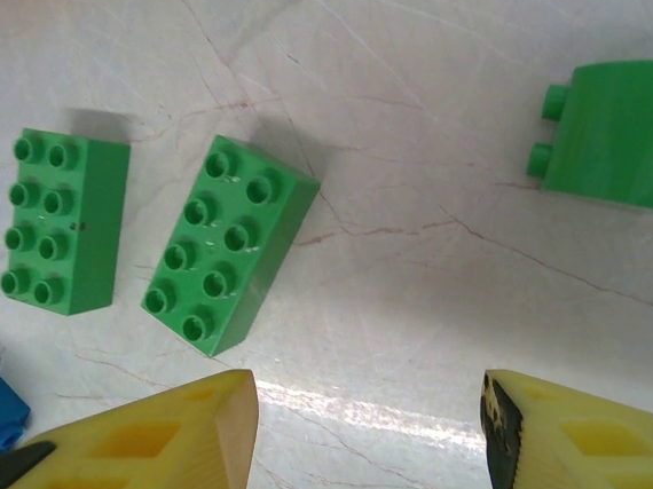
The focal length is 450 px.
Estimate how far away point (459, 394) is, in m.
0.138
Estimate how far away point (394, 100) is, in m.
0.141
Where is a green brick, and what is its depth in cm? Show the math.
Pixel: (63, 222)
Edges: (52, 310), (73, 136)
Apparent size = sqrt((73 - 52)^2 + (310 - 136)^2) = 175 px
Real size ≈ 6.2 cm
Depth = focal length * real size / apparent size = 450 * 6.2 / 175 = 15.9 cm
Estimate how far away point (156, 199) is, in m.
0.169
